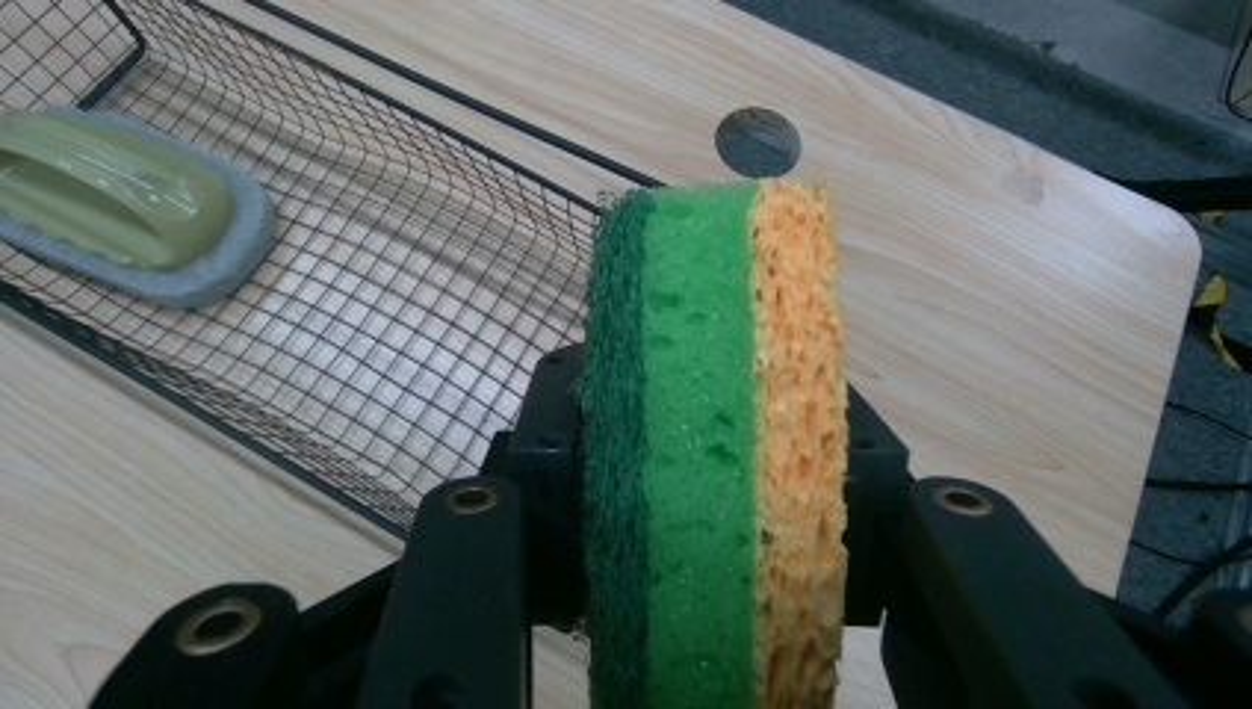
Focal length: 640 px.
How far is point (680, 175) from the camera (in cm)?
35.7
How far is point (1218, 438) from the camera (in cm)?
93.6
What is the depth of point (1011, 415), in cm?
31.8
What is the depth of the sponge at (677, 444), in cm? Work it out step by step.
Physical size ≈ 2.7 cm
Endpoints: (587, 446), (843, 442)
Size in pixels = √((843 − 587)² + (446 − 442)²) = 256 px
Depth = focal length × physical size ÷ size in pixels = 640 × 2.7 ÷ 256 = 6.8 cm
